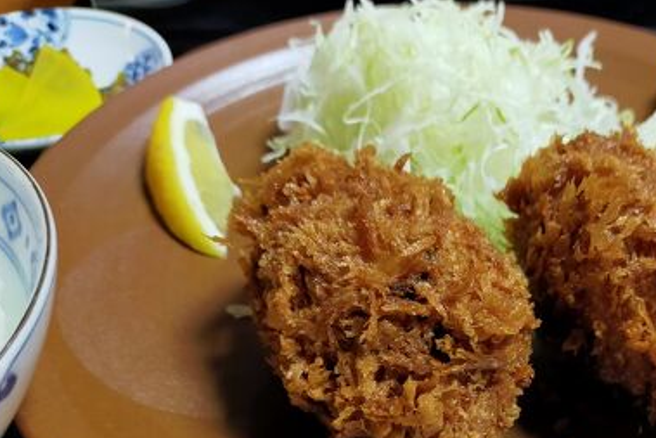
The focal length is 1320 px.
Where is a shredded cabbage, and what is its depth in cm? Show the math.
Position in the image: (442, 94)
Endpoints: (289, 80), (618, 115)
Size in the image = sqrt((618 - 289)^2 + (115 - 80)^2) = 331 px
Actual size ≈ 11.0 cm
Distance from the camera = focal length * actual size / size in the image = 1320 * 11.0 / 331 = 43.9 cm
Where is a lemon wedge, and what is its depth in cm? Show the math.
Position in the image: (189, 177)
Endpoints: (170, 96), (208, 255)
Size in the image = sqrt((208 - 170)^2 + (255 - 96)^2) = 163 px
Actual size ≈ 5.1 cm
Distance from the camera = focal length * actual size / size in the image = 1320 * 5.1 / 163 = 41.3 cm
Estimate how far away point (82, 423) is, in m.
0.337
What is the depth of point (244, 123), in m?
0.448
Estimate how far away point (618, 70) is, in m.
0.472
